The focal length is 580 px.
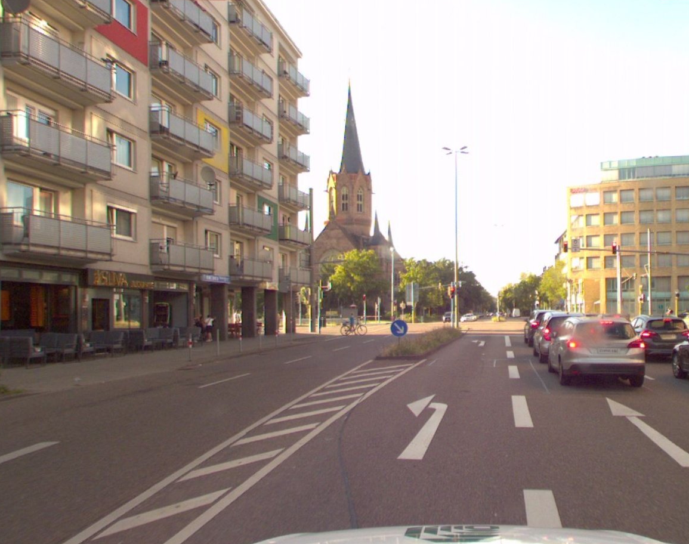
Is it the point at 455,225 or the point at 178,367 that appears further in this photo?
the point at 455,225

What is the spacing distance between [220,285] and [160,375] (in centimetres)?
1637

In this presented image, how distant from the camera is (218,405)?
34.7 feet

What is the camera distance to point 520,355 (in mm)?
19903

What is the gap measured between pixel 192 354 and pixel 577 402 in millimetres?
17549

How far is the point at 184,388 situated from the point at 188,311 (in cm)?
1661

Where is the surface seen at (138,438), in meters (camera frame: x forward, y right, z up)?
(8.01, -2.58, -2.17)

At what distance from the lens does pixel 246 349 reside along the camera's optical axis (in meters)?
26.9

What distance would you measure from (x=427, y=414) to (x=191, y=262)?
69.1 feet

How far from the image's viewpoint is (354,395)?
10915 millimetres

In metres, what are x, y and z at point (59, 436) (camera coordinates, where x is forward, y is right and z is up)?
(8.60, -3.75, -2.25)

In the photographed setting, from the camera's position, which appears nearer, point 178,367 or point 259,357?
point 178,367

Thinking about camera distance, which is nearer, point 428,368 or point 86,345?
point 428,368

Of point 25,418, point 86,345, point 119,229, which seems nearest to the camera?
point 25,418

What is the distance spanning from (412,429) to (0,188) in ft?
55.3

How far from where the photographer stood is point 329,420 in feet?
27.5

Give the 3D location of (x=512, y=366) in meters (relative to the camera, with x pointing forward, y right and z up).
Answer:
(16.01, 4.93, -2.71)

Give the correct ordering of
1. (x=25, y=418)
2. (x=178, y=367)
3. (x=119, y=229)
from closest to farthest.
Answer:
(x=25, y=418) → (x=178, y=367) → (x=119, y=229)

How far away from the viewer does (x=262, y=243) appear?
38.1 meters

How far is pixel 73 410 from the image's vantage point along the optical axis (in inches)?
433

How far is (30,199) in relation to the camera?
926 inches

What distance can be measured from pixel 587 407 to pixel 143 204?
21.8 metres

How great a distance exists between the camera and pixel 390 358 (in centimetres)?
1906
